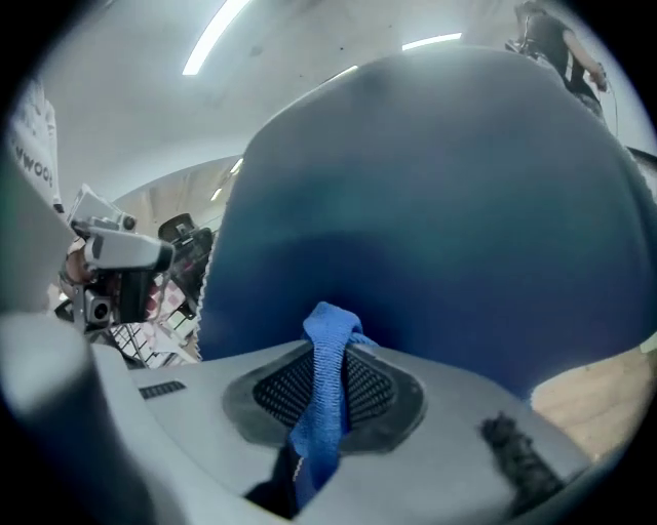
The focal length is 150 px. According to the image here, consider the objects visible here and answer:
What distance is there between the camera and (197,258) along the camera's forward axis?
1062 mm

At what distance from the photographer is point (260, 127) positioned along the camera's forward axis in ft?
9.19

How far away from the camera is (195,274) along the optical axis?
1.07m

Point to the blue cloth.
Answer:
[323,389]
